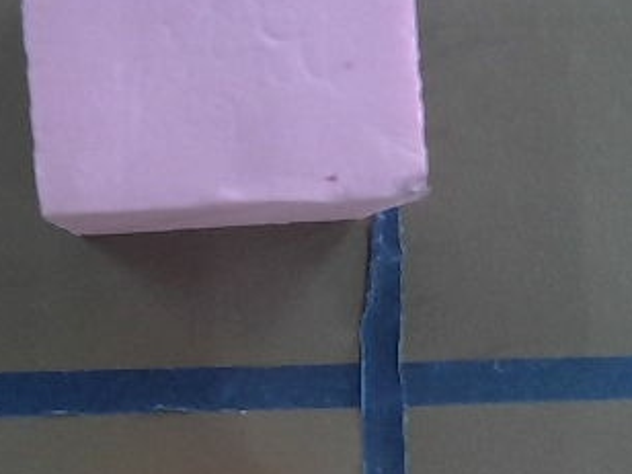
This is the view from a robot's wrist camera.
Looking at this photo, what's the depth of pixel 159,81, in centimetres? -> 15 cm.
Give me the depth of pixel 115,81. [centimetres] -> 15 cm.
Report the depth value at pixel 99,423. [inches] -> 8 in.
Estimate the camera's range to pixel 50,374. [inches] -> 8 in.
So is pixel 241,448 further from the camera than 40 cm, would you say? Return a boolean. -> False
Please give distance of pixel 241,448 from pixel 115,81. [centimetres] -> 9 cm.
